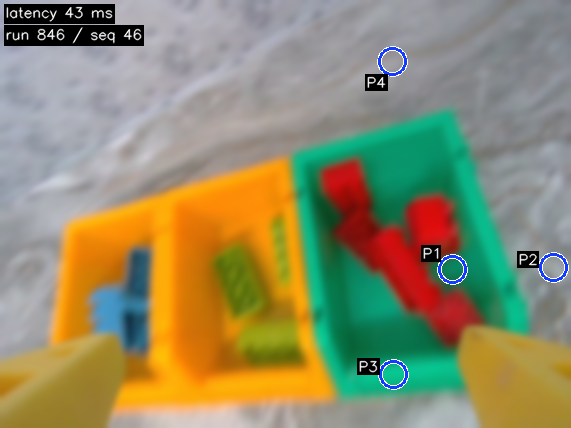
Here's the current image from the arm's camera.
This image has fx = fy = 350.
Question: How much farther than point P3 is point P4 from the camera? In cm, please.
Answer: It's 12.6 centimetres deeper.

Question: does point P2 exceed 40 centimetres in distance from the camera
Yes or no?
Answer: No

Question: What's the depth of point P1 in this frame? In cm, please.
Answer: I'd estimate 27.4 centimetres.

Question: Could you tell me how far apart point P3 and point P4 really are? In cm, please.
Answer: They're about 29.5 centimetres apart.

